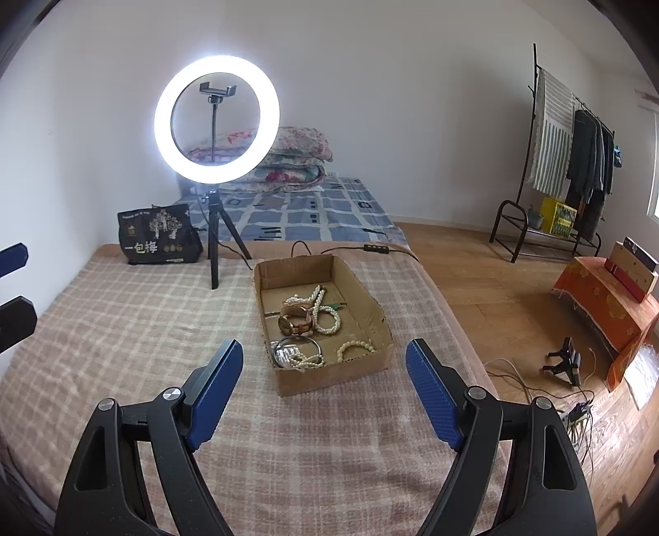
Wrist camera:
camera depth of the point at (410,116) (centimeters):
139.7
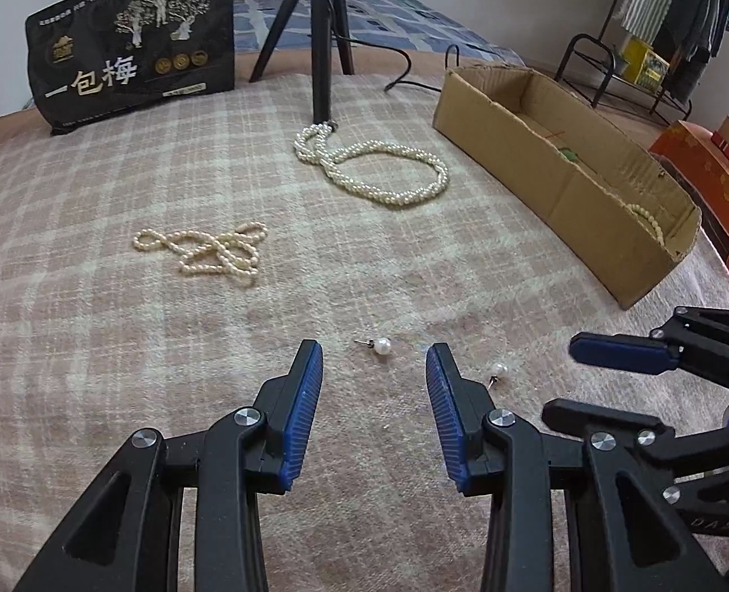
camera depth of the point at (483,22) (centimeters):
131.2
